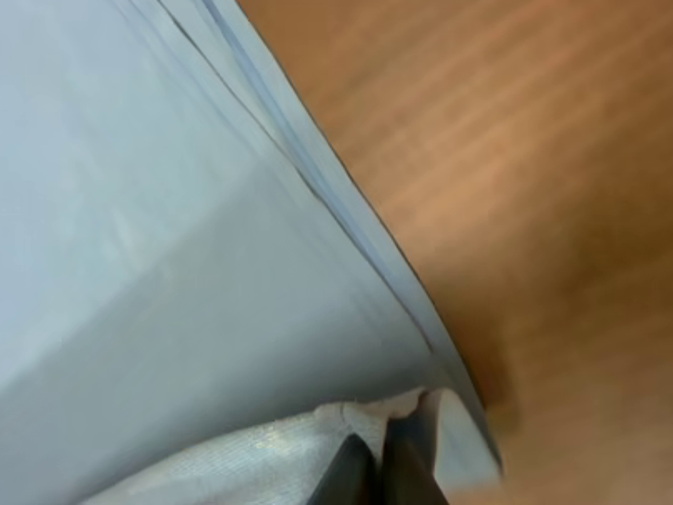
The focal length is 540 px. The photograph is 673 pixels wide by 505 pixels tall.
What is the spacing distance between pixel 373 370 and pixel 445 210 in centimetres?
7.1

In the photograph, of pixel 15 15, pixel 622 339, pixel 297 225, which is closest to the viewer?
pixel 622 339

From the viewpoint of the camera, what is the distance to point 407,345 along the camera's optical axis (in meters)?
0.214

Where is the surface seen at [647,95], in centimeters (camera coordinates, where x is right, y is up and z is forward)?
(10.5, 5.3, 17.5)

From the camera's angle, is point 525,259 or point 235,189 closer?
point 525,259

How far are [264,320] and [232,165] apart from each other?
0.216ft

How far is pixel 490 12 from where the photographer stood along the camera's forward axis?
0.615 ft

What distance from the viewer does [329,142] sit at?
0.698 feet

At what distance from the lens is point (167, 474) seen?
255 mm

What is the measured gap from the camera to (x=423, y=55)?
19.7 centimetres

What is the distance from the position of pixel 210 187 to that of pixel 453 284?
108 mm

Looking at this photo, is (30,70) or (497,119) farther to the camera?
(30,70)

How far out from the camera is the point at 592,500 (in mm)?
199

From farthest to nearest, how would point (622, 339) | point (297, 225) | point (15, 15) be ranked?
1. point (15, 15)
2. point (297, 225)
3. point (622, 339)

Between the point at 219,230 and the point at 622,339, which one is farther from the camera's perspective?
the point at 219,230

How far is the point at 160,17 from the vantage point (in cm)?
22.8

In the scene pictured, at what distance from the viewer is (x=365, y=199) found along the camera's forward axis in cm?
21.1

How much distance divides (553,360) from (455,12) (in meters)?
0.132

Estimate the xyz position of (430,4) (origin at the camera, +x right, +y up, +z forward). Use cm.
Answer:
(3.4, 8.9, 19.4)

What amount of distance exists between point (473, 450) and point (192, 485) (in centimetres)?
13.1

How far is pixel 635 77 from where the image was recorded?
0.577 feet

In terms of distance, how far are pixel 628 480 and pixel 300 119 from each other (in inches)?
7.38

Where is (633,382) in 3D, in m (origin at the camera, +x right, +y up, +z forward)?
(0.109, -0.048, 0.189)
